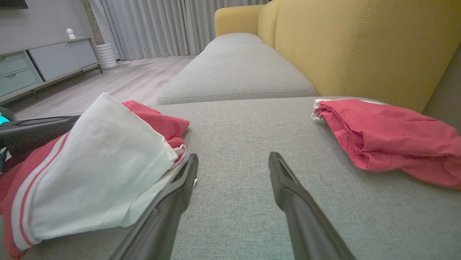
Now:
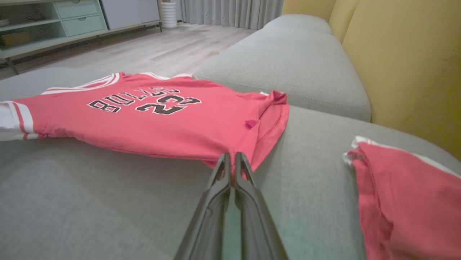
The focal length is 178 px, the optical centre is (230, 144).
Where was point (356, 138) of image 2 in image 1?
[316, 100]
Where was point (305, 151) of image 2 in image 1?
[283, 121]
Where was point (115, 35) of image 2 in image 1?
[52, 86]
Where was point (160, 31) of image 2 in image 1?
[100, 73]
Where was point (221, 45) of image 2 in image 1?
[168, 73]
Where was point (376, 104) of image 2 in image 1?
[318, 85]
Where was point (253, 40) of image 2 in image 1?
[201, 59]
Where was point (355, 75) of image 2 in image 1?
[294, 68]
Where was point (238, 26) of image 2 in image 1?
[179, 54]
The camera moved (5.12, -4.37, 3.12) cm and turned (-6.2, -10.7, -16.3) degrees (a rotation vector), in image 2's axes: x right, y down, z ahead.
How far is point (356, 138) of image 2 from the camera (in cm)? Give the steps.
Match in image 1: (316, 100)
Lens distortion: small
Without the rotation = (316, 100) rotated by (6.2, 10.7, 16.3) degrees = (378, 108)
Shift in y = 108 - 138 = -30 px
Pixels from centre = 108 - 144 = -36 px
Depth = (focal length × move down - pixels from centre × move ahead) / shift = (178 × (-4.37) - (-36) × 3.12) / (-30) = (-777.86 - (-112.32)) / (-30) = -665.54 / (-30) = 22.2 cm
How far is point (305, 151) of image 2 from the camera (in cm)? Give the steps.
Match in image 1: (283, 121)
Lens distortion: small
Without the rotation = (283, 121) rotated by (6.2, 10.7, 16.3) degrees = (330, 121)
Shift in y = 121 - 151 = -30 px
Pixels from centre = 121 - 144 = -23 px
Depth = (focal length × move down - pixels from centre × move ahead) / shift = (178 × (-4.37) - (-23) × 3.12) / (-30) = (-777.86 - (-71.76)) / (-30) = -706.1 / (-30) = 23.5 cm
